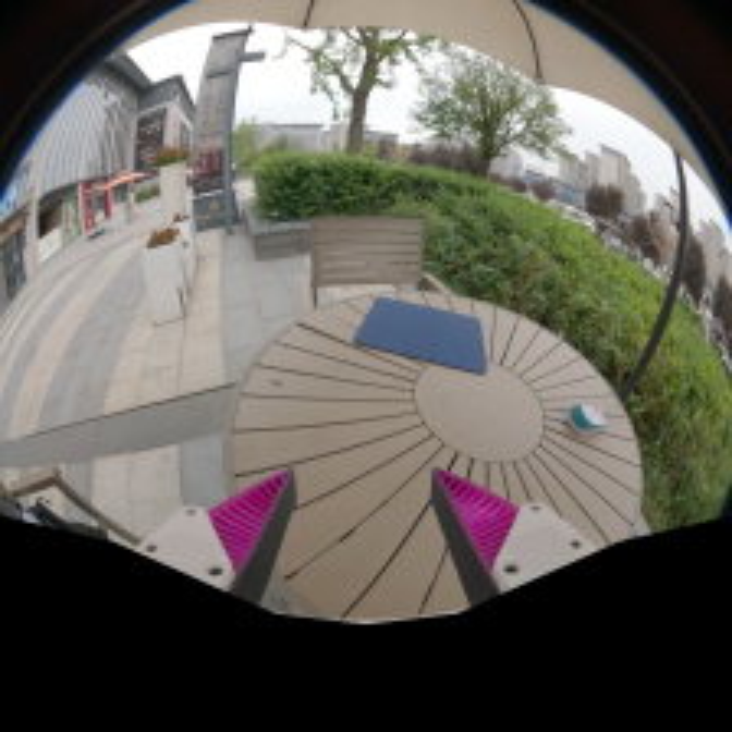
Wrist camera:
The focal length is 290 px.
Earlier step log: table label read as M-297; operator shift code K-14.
How far off is the chair @ 367,256 from the hedge @ 524,246 (meters)?
=> 1.45 m.
How far is the spot at 321,432 from where the picture was taken (meters)?
=> 0.37 m.
By how much does the camera's distance to the spot at 393,181 exceed its distance to the chair @ 367,256 (meters)?
=> 2.01 m.
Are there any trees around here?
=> Yes, there are.
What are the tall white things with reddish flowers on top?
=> They are planters standing on the paved walkway.
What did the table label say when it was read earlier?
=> M-297
Which has the lower depth value, the hedge @ 524,246 or the spot at 279,138?
=> The hedge @ 524,246.
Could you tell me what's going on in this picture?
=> A gripper with magenta-lined fingers reaches over a round outdoor table holding a flat dark blue item and a small teal and white object, beside a green hedge and a paved walkway.
